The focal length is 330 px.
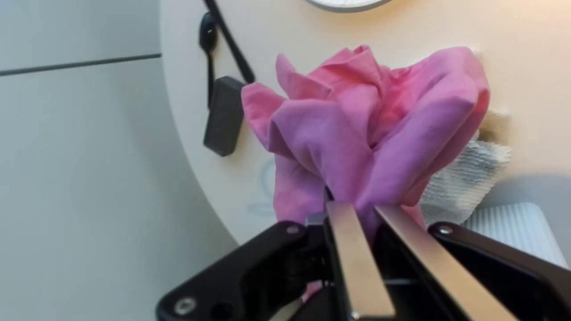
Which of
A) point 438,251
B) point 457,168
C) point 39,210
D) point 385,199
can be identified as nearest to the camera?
point 438,251

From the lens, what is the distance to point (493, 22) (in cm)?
34.9

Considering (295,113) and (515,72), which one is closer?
(295,113)

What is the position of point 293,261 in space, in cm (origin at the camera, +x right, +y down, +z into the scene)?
(0.2, 3.5, 11.6)

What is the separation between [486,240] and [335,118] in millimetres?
75

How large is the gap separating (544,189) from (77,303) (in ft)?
2.483

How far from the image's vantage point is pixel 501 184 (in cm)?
39.4

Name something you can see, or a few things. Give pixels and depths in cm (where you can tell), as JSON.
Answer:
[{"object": "basket", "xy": [517, 227], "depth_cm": 34.0}, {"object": "pale cloth", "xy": [463, 173], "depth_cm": 34.8}, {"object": "white plate", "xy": [348, 3]}, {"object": "black spoon", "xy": [208, 33], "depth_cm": 52.7}, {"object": "pink cloth", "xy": [330, 129], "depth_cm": 14.6}, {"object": "dark grey block", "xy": [225, 115], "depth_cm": 53.7}]

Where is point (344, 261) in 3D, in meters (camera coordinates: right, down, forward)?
(0.016, 0.028, 0.093)

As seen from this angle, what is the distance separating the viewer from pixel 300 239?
4.60 inches

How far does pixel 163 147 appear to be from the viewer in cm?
85.2

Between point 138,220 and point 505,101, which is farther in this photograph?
point 138,220

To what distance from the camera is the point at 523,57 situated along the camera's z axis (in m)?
0.345

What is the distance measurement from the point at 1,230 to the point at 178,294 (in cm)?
66.5

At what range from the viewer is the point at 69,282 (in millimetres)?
611

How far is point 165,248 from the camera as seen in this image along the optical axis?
2.543ft

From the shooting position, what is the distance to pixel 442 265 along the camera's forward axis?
94mm

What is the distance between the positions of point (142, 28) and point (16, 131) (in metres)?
0.436
